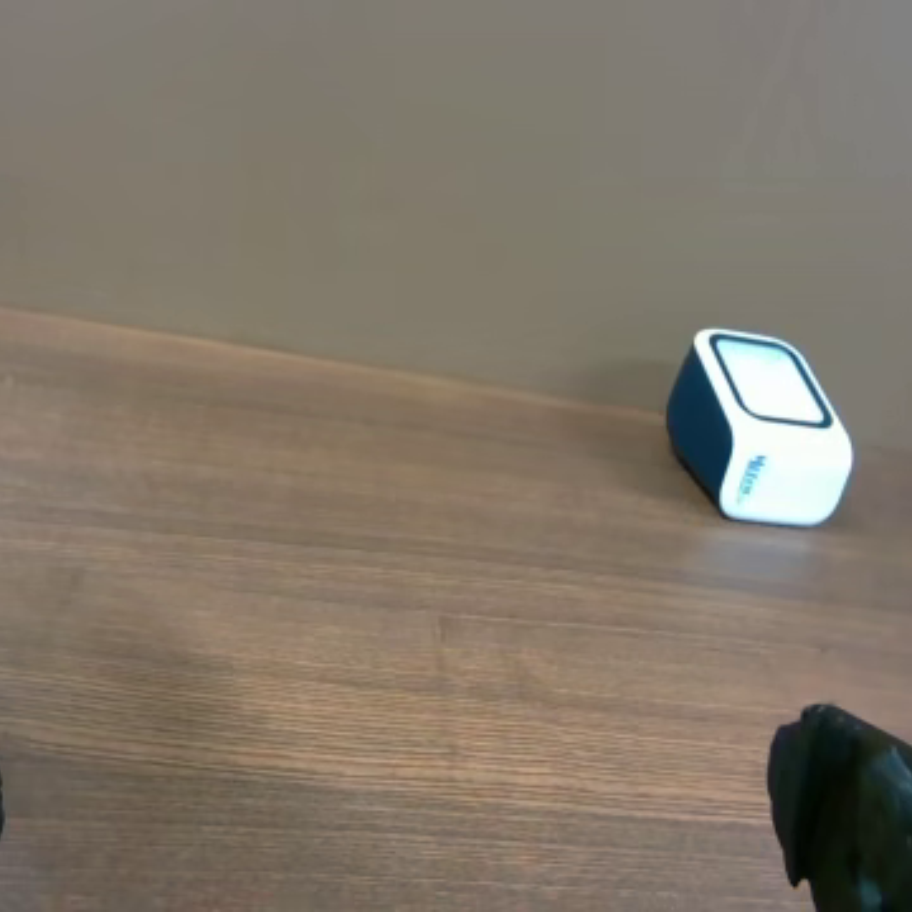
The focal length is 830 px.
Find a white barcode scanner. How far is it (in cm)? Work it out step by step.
Location: (753, 421)
Edges: (667, 411), (850, 447)
Apparent size = sqrt((850 - 667)**2 + (447 - 411)**2) = 187 px
True size ~ 12.0 cm
Distance from the camera = focal length * true size / apparent size = 830 * 12.0 / 187 = 53.3 cm
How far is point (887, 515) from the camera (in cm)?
58.8
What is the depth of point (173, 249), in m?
0.586
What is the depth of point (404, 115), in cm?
54.6
